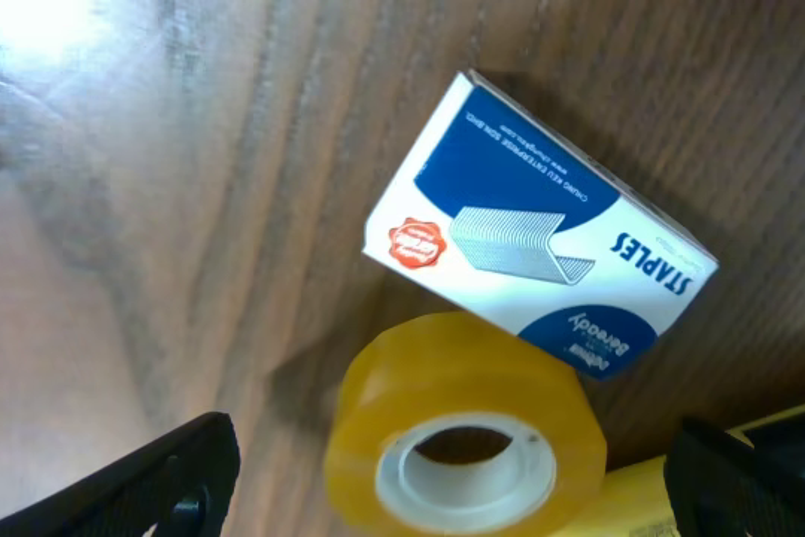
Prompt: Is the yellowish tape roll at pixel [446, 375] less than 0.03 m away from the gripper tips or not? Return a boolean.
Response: true

